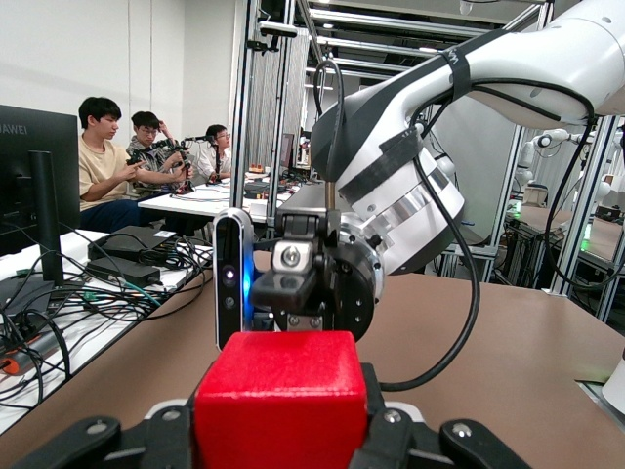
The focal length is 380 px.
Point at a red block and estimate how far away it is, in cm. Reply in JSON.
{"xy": [280, 400], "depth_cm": 10.8}
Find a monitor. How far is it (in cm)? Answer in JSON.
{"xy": [26, 129], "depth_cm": 87.1}
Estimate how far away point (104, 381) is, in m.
0.633
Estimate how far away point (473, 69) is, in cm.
36.3
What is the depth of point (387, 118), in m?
0.338
